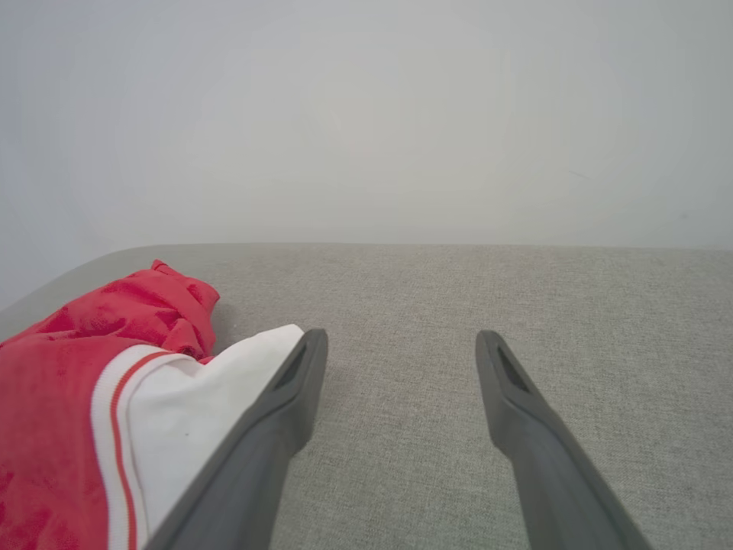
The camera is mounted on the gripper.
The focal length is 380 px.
Q: Estimate the distance from the camera to the surface at x=198, y=60.
A: The estimated depth of the surface at x=198, y=60 from the camera is 55.1 centimeters.
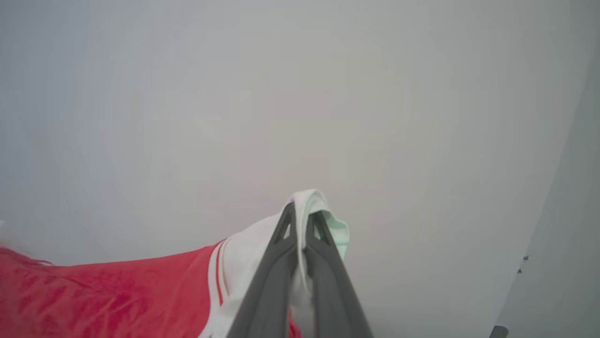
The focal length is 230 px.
Q: Estimate the distance from the camera to the surface at x=558, y=122.
A: The estimated depth of the surface at x=558, y=122 from the camera is 28.7 centimeters.
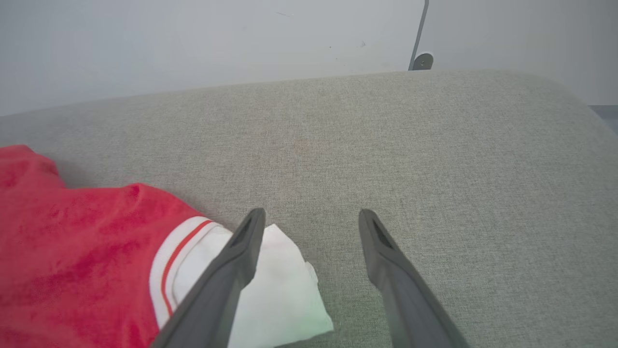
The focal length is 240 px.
Q: Estimate the distance from the camera to the surface at x=499, y=137.
A: The estimated depth of the surface at x=499, y=137 from the camera is 23.6 centimeters.
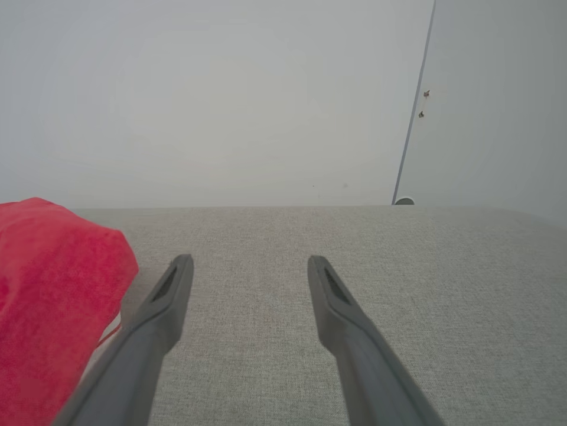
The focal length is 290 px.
Q: Estimate the distance from the camera to the surface at x=2, y=266.
A: The estimated depth of the surface at x=2, y=266 from the camera is 15.0 centimeters.
